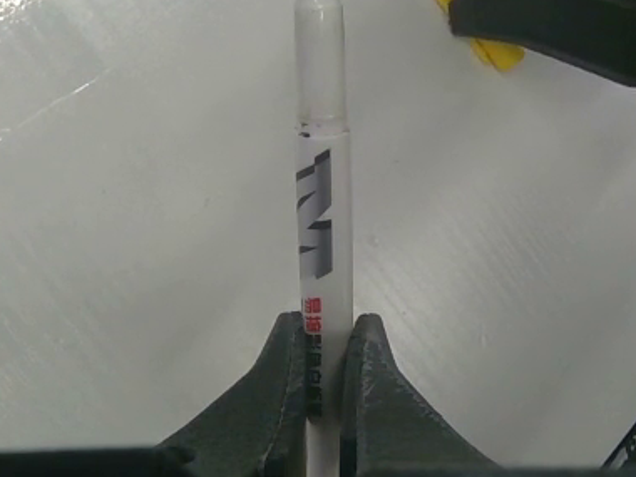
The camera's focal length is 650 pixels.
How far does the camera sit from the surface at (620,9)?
Around 16.8 centimeters.
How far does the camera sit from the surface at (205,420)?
Around 9.1 centimeters.
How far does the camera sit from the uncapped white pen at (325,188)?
Around 11.3 centimeters.
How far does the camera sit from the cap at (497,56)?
Around 23.2 centimeters.
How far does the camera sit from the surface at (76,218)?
Around 18.5 centimeters.
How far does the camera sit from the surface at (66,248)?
Around 18.4 centimeters.
